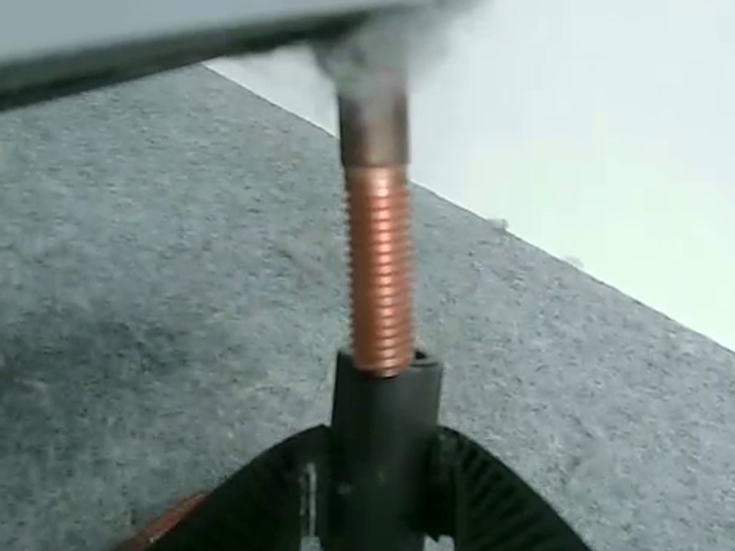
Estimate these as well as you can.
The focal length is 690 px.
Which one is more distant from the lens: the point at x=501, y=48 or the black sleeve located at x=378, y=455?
The point at x=501, y=48.
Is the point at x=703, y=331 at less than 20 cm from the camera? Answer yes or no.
No.
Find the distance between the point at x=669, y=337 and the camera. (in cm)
It's 42.4 cm away.
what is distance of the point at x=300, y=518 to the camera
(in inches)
Around 4.3 in.
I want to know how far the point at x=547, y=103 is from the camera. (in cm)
The camera is 45.8 cm from the point at x=547, y=103.
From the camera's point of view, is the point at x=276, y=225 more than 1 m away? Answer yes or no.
No.
